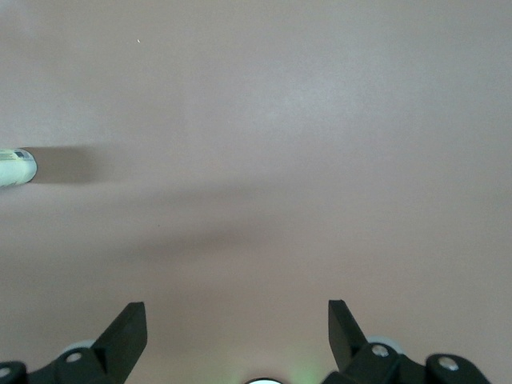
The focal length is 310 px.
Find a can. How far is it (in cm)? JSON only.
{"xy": [16, 167], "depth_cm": 56.8}
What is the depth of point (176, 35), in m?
0.578
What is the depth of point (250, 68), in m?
0.587
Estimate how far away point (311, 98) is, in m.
0.595
